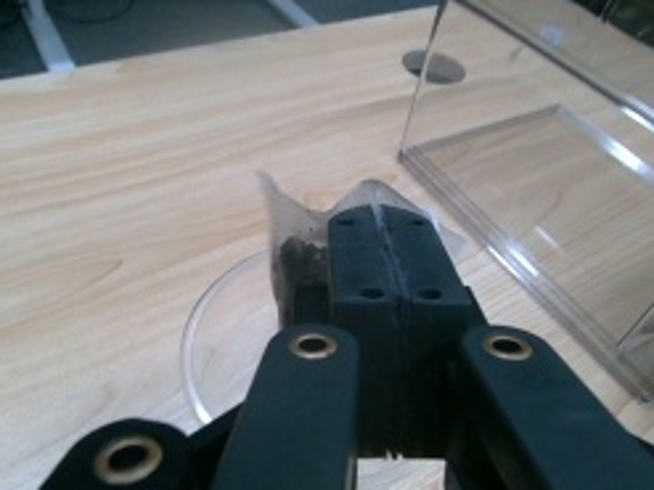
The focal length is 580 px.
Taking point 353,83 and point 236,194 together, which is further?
point 353,83

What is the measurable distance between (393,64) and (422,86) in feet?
0.441

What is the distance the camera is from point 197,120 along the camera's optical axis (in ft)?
1.142

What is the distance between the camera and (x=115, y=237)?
27.6 cm

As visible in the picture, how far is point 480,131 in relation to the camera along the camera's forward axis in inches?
11.24

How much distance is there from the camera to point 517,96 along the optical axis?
0.850 feet

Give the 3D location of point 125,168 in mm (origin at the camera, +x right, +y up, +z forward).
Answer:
(-110, 42, 311)

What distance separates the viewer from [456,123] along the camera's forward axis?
296 mm

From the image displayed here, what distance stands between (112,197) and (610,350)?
251 mm

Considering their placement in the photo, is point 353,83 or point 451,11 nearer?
point 451,11

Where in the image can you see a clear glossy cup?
(207,343)

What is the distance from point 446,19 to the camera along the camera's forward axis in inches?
10.99

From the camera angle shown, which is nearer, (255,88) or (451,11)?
(451,11)

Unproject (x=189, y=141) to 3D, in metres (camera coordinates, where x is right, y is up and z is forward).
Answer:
(-0.081, 0.061, 0.334)

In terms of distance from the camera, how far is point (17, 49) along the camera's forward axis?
141.5 cm

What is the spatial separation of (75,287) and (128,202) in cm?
5.8

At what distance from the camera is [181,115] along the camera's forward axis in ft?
1.148
